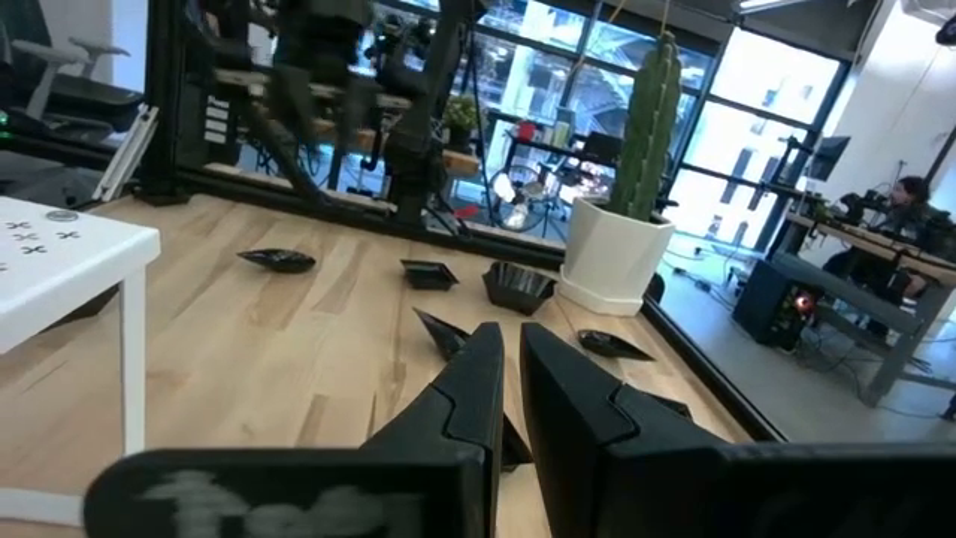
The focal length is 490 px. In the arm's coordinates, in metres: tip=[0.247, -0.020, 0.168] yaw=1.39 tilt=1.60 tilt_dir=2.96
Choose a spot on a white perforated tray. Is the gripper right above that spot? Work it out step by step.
White perforated tray: pixel (44, 238)
Where the gripper would land: below the picture
Gap right in the picture ≈ -0.159 m
Gap up in the picture ≈ 0.065 m
Picture right, in the arm's axes = (cos(yaw), sin(yaw)) = (cos(1.39), sin(1.39)) = (0.180, 0.984)
Picture up, in the arm's axes = (-sin(yaw), cos(yaw)) = (-0.984, 0.180)
Move = gap right × picture right + gap up × picture up = -0.159 × (0.180, 0.984) + 0.065 × (-0.984, 0.180) = (-0.093, -0.145) m
Goal = tip + move = (0.247, -0.020) + (-0.093, -0.145) = (0.154, -0.165) m
Distance to move = √((-0.093)² + (-0.145)²) = 0.172 m
Lined up (within 0.02 m)? 0.172 ≥ 0.02, so no
